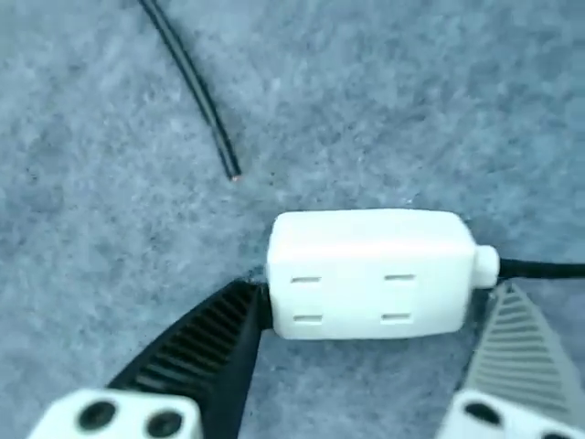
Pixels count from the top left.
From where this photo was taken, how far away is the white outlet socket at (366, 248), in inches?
4.0 in or so.
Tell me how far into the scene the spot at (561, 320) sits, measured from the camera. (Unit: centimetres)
It's about 11.8 cm away.
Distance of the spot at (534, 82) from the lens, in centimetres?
Somewhere near 10.4 cm.
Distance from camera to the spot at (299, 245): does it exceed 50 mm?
Yes
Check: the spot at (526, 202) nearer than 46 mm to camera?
No
